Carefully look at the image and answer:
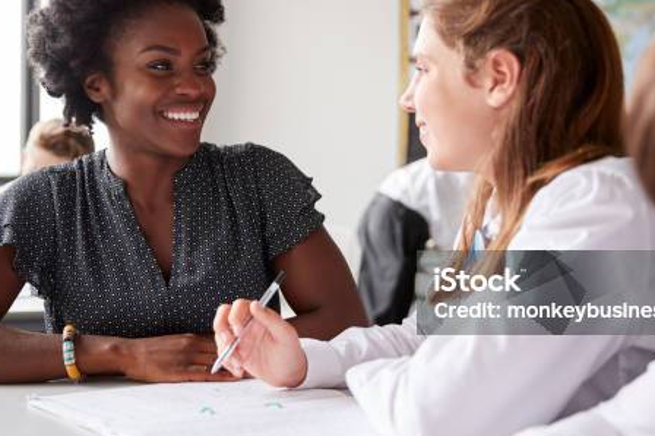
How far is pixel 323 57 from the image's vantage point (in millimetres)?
5634

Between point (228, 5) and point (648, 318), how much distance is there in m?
5.07

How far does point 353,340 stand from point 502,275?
32 cm

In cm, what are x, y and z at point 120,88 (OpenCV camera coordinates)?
(-37, -23, 173)

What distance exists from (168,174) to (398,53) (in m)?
3.93

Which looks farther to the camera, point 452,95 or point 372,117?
point 372,117

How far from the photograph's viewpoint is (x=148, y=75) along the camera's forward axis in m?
1.69

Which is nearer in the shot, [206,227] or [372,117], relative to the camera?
[206,227]

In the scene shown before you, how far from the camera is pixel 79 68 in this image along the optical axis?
177 cm

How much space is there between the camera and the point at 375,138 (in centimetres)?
556

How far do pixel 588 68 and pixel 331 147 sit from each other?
179 inches

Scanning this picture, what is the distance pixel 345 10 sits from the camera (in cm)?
559

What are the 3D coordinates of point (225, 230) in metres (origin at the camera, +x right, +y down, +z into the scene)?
(-0.18, 0.02, 1.67)

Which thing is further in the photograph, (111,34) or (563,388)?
(111,34)

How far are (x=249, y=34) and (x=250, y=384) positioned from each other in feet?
15.5

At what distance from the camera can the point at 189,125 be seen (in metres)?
1.70

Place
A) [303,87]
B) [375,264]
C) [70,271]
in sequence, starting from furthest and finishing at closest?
[303,87] > [375,264] > [70,271]

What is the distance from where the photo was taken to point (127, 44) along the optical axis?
1.72 meters

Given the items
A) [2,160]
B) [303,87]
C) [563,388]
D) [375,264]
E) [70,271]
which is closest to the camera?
[563,388]

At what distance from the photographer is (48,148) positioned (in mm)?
3475

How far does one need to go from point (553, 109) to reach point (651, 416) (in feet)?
1.34

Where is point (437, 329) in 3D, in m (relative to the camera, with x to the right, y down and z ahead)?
(0.12, 0.12, 1.02)

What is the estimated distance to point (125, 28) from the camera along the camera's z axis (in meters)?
1.73
